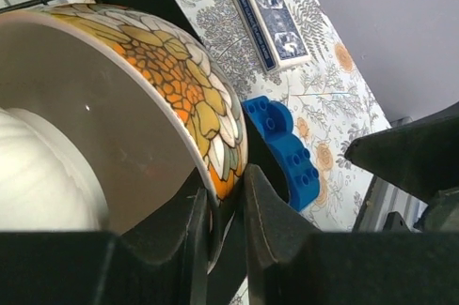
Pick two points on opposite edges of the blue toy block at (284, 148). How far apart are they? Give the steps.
True span: about 9.0 cm
Edges: (260, 97), (310, 202)
Apparent span = sqrt((310 - 260)^2 + (202 - 97)^2) = 116 px
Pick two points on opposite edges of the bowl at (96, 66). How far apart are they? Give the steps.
True span: about 8.3 cm
Edges: (26, 11), (232, 211)
Apparent span = sqrt((232 - 26)^2 + (211 - 11)^2) = 287 px
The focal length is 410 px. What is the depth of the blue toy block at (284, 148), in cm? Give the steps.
Distance from the camera = focal length * true span / apparent span = 410 * 9.0 / 116 = 31.8 cm
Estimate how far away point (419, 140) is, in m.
0.23
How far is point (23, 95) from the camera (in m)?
0.14
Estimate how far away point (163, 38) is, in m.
0.13
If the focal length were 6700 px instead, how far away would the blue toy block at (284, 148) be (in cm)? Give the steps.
Distance from the camera = focal length * true span / apparent span = 6700 * 9.0 / 116 = 519.8 cm
